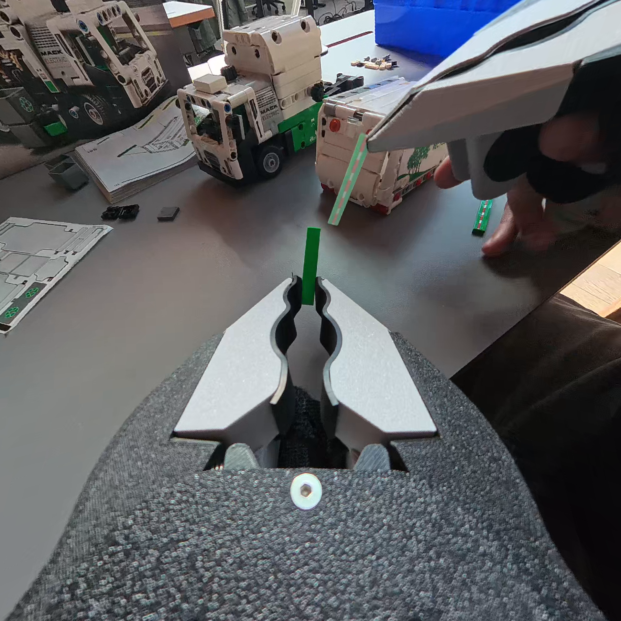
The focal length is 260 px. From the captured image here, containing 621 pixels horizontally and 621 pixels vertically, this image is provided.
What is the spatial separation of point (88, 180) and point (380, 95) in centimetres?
33.4

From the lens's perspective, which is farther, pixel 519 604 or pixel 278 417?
pixel 278 417

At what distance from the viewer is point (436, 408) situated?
2.74 inches

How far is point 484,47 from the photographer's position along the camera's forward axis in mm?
103

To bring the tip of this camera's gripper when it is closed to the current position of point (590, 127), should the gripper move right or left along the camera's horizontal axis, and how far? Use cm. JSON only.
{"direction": "right", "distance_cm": 9.9}

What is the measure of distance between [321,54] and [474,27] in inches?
10.34

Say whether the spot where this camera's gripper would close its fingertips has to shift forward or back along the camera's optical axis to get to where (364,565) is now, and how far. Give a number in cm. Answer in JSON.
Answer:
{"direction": "back", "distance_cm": 11.1}

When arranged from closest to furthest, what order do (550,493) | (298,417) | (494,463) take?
(494,463) → (298,417) → (550,493)

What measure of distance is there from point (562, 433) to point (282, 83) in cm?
37.3

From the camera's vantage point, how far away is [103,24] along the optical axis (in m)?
0.321

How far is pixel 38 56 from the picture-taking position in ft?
0.999

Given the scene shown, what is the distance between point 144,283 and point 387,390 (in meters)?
0.202

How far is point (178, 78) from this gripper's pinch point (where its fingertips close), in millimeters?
460

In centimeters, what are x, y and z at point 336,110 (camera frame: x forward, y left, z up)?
(18.7, -1.9, 14.4)

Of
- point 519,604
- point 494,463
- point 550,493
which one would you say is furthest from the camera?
point 550,493

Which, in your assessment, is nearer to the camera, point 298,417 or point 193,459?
point 193,459

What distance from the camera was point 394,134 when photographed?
107mm

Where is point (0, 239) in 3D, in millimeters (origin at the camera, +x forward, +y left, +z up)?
(262, 312, 71)

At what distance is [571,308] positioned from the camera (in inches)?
12.72

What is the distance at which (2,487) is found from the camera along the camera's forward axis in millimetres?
131

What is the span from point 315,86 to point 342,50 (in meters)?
0.400

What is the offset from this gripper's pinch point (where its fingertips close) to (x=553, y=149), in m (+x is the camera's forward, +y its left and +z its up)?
(-0.050, -0.096, 0.049)

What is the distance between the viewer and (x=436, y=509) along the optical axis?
0.156 feet

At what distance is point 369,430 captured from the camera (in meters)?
0.066

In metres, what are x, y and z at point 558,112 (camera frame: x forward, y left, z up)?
(0.090, -0.085, 0.068)

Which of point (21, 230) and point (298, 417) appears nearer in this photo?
point (298, 417)

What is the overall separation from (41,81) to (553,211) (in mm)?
546
